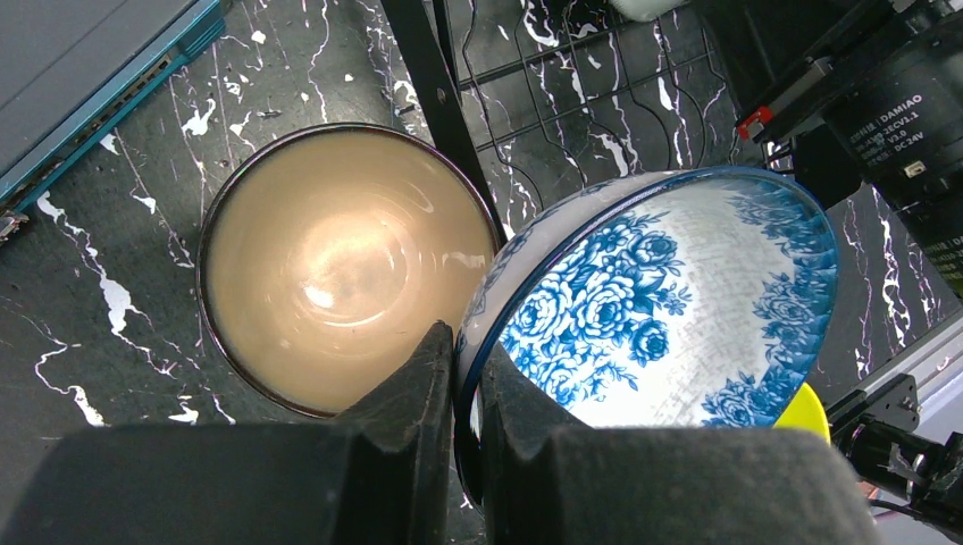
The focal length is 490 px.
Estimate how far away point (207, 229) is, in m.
0.18
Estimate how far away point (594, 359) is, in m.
0.17
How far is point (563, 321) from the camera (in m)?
0.16
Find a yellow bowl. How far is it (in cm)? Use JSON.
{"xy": [804, 414], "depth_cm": 35.6}
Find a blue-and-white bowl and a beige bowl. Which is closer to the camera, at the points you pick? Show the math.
Blue-and-white bowl: pixel (656, 292), depth ≈ 16.5 cm
Beige bowl: pixel (345, 252), depth ≈ 25.0 cm
Compare the depths: 16.5 < 25.0
Closer: blue-and-white bowl
